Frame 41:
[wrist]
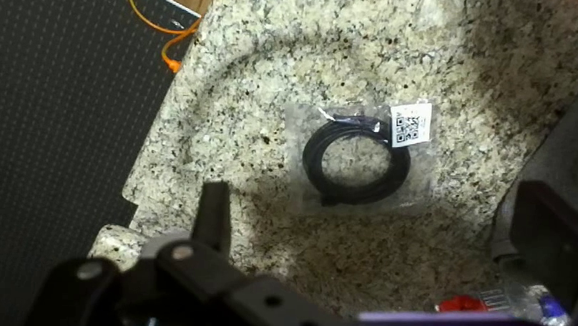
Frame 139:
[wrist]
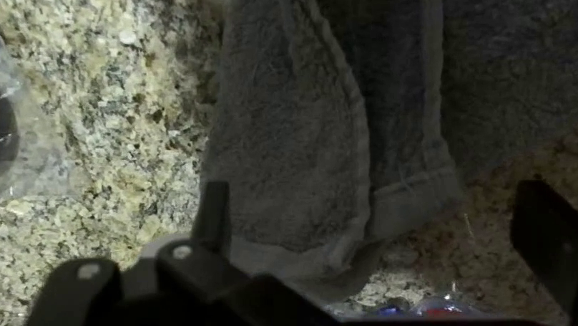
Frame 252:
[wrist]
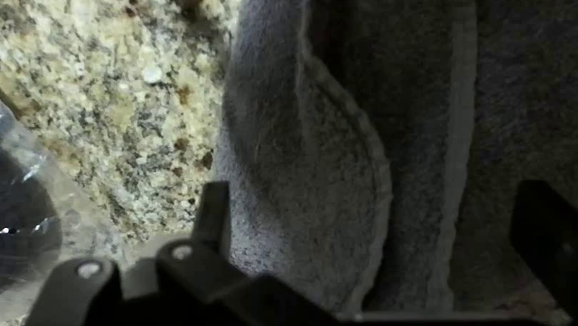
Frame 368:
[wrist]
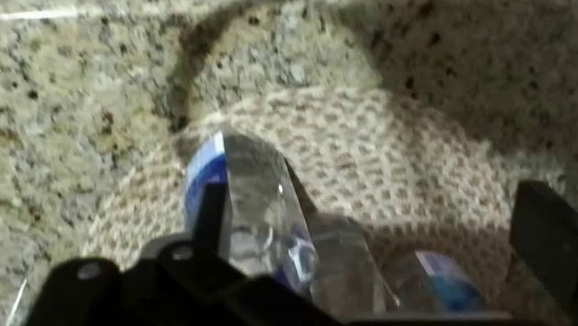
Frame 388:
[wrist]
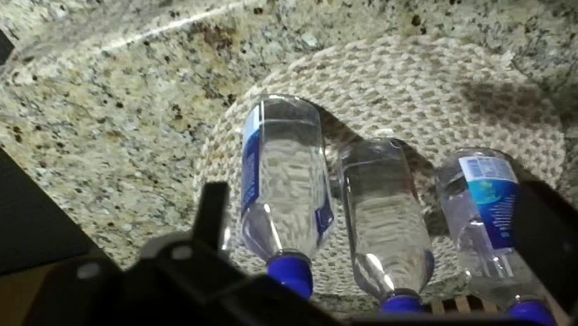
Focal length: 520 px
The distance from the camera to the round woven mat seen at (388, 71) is 0.45 m.
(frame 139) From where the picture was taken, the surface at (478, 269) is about 0.39 m away.
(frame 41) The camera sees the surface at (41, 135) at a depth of 1.66 m.
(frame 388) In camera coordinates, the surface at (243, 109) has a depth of 0.47 m.
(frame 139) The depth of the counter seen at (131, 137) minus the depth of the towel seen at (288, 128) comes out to 0.09 m.
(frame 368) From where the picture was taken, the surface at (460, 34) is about 0.38 m away.
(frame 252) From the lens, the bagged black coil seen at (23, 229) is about 0.28 m away.
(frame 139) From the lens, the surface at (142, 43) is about 0.31 m away.
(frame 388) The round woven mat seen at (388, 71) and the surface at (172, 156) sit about 0.22 m from each other.
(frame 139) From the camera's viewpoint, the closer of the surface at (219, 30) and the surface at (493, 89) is the surface at (493, 89).
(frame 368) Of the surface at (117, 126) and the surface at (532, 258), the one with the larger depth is the surface at (117, 126).
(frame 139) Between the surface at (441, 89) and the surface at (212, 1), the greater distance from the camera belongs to the surface at (212, 1).
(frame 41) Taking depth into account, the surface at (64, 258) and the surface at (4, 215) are 0.26 m apart.
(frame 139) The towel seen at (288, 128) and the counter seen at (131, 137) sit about 0.14 m from each other.
